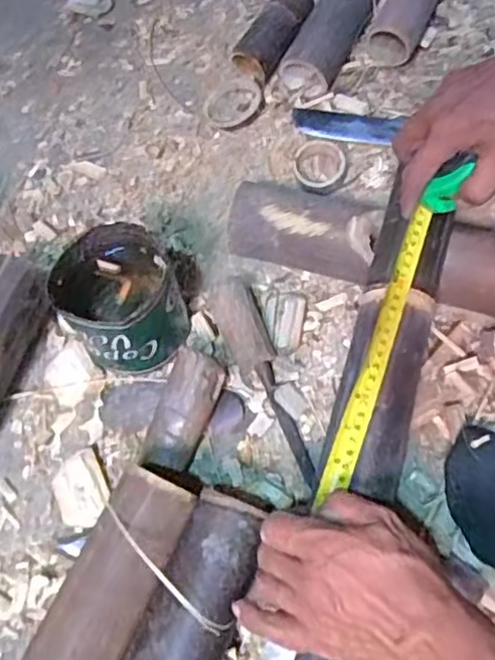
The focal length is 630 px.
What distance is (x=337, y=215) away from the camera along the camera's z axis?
23.54 inches

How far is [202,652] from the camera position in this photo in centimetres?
49.6

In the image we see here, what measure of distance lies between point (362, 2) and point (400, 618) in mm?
633

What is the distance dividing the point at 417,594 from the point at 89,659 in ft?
0.778

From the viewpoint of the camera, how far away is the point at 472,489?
53.9 centimetres

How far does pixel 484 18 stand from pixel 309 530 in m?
0.640

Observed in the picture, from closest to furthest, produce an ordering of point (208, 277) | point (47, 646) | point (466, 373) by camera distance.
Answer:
point (47, 646) → point (466, 373) → point (208, 277)

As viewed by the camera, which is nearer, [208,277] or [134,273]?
[134,273]

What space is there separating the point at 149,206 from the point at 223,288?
0.544 ft

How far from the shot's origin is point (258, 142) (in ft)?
2.304

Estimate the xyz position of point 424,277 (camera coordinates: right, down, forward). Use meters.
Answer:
(0.154, -0.047, 0.535)

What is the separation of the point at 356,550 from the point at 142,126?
0.526m

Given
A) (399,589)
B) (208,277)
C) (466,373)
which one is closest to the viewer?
(399,589)

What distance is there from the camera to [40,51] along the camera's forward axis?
31.39 inches

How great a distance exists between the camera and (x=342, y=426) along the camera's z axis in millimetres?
506

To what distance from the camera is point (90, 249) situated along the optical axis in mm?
579

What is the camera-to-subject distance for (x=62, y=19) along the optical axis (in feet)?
2.651

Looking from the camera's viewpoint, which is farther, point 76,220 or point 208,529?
point 76,220

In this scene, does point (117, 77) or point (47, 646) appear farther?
point (117, 77)

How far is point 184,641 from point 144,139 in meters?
0.504

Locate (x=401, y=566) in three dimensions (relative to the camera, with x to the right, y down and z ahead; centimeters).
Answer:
(10.0, 14.7, 42.2)

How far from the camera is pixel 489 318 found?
59.5cm

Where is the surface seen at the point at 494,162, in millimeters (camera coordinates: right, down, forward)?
(187, -127, 445)
